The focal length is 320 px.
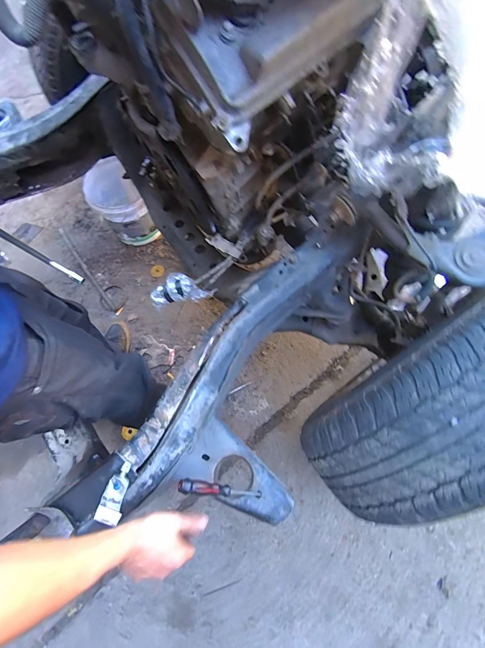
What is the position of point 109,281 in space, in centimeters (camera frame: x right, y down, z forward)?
(-57.8, -18.7, 139.3)

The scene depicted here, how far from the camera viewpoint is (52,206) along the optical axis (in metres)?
1.539

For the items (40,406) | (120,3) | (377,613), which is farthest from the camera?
(377,613)

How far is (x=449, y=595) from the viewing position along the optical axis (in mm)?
982

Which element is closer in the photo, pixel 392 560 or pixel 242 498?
pixel 242 498

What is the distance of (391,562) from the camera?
1.016 metres

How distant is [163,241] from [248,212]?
730mm

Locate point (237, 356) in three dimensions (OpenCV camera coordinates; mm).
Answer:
(-12, 68, 684)

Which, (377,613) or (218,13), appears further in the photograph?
(377,613)

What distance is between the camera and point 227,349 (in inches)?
25.89

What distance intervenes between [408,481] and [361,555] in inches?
27.35

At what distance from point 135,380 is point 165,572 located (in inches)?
14.78

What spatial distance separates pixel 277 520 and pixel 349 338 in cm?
53.0

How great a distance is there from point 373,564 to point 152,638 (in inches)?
28.34

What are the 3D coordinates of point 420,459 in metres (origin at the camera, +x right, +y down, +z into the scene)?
(0.285, 0.217, 0.512)

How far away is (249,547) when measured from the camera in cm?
104.7

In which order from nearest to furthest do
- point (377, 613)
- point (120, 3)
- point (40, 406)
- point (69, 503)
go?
1. point (120, 3)
2. point (40, 406)
3. point (69, 503)
4. point (377, 613)

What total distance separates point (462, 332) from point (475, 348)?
0.101 ft

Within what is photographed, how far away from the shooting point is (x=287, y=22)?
370 mm

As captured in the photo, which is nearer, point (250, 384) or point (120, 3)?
point (120, 3)

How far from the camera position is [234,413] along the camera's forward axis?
119.6 centimetres

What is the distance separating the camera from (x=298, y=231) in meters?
0.932

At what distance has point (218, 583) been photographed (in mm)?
1011
